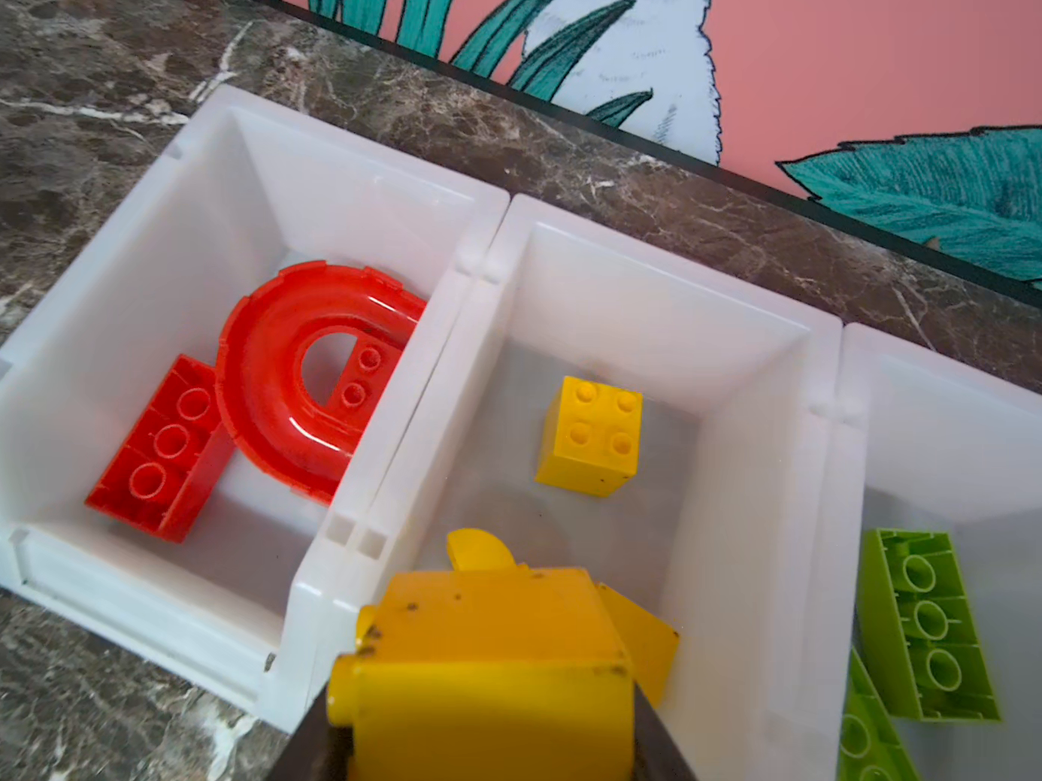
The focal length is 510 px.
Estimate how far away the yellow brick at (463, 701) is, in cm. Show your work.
Actual size ≈ 4.3 cm
Edge pixels: (328, 701), (633, 701)
Size in pixels = 633 - 328 = 305 px
Distance = focal length · actual size / size in pixels = 510 · 4.3 / 305 = 7.2 cm
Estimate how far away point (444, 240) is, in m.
0.201
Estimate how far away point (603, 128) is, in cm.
33.6
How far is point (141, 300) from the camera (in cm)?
17.8
